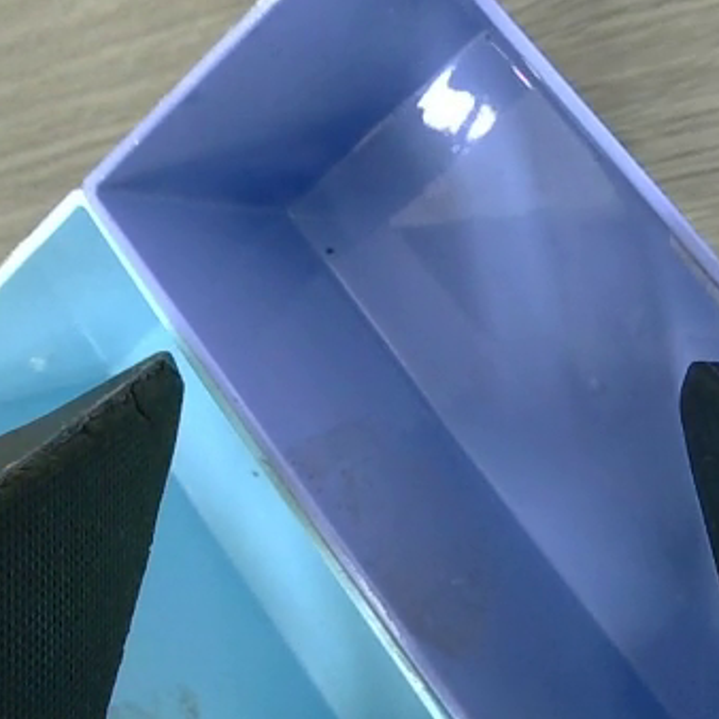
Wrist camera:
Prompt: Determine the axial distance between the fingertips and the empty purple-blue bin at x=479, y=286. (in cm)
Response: 4

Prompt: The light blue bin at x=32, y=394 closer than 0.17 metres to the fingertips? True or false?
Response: True.

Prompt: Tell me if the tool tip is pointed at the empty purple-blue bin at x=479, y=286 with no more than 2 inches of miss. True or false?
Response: True.

